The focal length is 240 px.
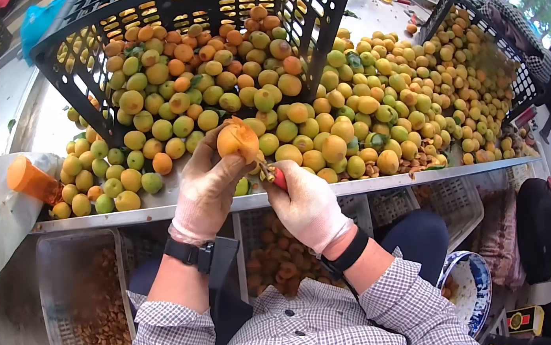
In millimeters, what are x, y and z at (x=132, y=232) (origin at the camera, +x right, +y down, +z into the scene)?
(-428, 175, 620)

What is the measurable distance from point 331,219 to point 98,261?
0.810 meters

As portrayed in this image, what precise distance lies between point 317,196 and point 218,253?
144mm

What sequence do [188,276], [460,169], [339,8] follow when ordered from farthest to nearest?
[460,169] > [339,8] > [188,276]

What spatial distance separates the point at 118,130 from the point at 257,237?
21.90 inches

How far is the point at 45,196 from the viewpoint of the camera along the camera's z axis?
360 mm

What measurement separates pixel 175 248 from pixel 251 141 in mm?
169

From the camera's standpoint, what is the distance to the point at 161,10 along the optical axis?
1.438 feet

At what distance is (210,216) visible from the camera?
29.3cm

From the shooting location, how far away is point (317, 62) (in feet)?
1.439

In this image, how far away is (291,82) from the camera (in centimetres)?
51.3

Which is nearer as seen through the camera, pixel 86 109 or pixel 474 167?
pixel 86 109

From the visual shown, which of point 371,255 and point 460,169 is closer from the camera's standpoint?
point 371,255

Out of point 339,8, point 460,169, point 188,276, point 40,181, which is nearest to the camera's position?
point 188,276

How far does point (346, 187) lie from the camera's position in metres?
0.444

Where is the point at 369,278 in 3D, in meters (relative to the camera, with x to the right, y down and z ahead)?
(0.127, 0.135, 0.281)

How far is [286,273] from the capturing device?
0.712 meters

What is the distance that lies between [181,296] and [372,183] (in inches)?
15.53

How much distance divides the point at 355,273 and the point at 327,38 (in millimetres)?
381

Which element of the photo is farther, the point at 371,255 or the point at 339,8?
the point at 339,8

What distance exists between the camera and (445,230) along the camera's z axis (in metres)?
0.409

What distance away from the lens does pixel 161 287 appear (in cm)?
27.7

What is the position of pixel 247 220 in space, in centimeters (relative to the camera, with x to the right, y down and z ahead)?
(-9.6, 16.1, 80.6)
